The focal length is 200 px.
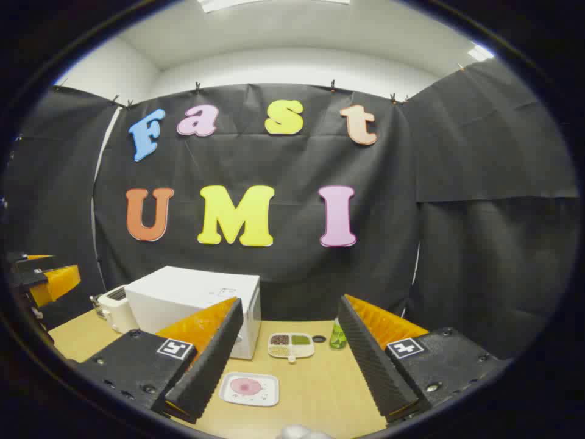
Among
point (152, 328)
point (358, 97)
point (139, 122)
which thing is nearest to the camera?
point (152, 328)

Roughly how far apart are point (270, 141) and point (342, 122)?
1.412ft

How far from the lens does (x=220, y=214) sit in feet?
2.795

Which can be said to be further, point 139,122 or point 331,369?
point 139,122

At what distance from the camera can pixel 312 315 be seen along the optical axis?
2.882 feet

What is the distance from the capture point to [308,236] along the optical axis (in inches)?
35.46

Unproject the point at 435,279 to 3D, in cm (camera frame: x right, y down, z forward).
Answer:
(68.6, 31.8, 71.4)

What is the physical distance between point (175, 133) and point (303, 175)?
2.328 ft

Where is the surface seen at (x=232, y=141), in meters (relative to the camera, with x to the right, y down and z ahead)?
(-0.299, -0.448, 0.891)

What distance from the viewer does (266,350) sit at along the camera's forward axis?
20.67 inches

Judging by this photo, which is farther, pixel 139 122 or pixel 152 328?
pixel 139 122

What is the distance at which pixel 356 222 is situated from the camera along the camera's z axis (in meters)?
0.914

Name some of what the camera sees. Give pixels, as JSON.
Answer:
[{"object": "flat rectangular tray", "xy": [250, 389]}]

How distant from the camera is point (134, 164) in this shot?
2.295ft

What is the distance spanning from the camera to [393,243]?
0.909m

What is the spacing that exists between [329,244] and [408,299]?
611 millimetres

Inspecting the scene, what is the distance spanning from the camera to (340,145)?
941 millimetres

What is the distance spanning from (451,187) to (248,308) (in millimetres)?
974
